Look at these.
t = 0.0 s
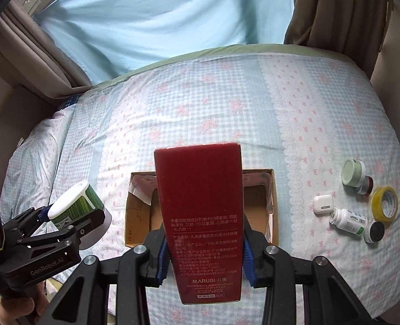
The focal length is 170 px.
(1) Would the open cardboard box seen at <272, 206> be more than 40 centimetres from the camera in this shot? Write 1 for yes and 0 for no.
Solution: 0
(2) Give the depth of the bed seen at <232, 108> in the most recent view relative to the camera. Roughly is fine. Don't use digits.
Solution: Forty-nine centimetres.
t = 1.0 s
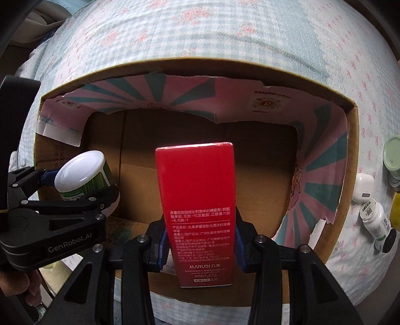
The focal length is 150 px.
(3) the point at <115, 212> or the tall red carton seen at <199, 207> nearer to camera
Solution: The tall red carton seen at <199, 207>.
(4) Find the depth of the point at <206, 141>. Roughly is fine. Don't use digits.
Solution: Seventeen centimetres.
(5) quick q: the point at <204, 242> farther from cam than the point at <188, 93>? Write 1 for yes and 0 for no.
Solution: 0
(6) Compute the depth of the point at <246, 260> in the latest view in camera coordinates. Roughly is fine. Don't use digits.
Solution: Six centimetres.
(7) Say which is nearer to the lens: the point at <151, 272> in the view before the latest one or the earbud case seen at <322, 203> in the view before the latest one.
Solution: The point at <151, 272> in the view before the latest one.
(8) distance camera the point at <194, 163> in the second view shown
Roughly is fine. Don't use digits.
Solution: Eight centimetres.
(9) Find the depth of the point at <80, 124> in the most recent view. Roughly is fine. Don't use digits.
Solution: Seventeen centimetres.
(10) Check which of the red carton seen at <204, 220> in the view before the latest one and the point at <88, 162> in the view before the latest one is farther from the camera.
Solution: The point at <88, 162> in the view before the latest one.
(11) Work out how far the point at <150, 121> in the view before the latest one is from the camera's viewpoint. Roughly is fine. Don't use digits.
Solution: Fifty-five centimetres.
